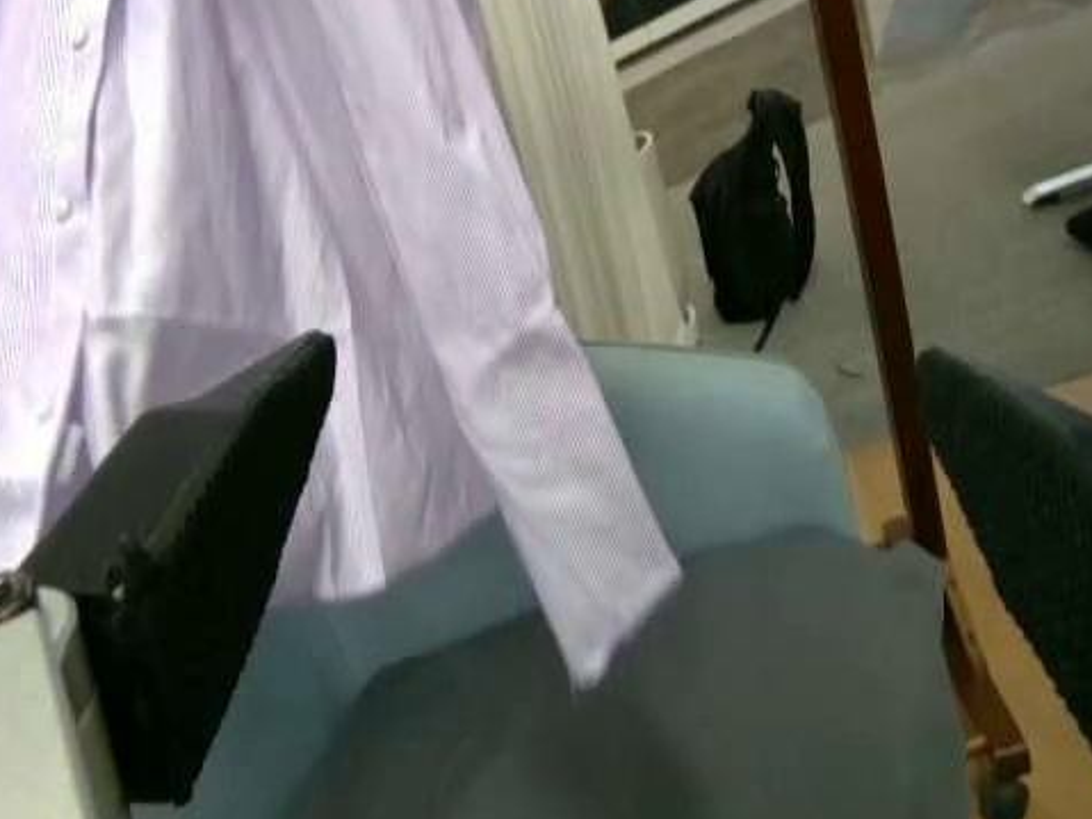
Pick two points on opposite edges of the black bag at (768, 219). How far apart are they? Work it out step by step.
Actual span ≈ 29.3 cm
Opposite edges: (698, 226), (812, 215)
Apparent span = √((812 - 698)² + (226 - 215)²) = 115 px
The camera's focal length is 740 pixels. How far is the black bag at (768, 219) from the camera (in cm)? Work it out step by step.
Depth = focal length × actual span / apparent span = 740 × 29.3 / 115 = 188.5 cm
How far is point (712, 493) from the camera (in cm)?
67.4
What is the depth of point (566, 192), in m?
1.231
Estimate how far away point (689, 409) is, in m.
0.661
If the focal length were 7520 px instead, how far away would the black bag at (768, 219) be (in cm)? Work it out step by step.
Depth = focal length × actual span / apparent span = 7520 × 29.3 / 115 = 1916.0 cm
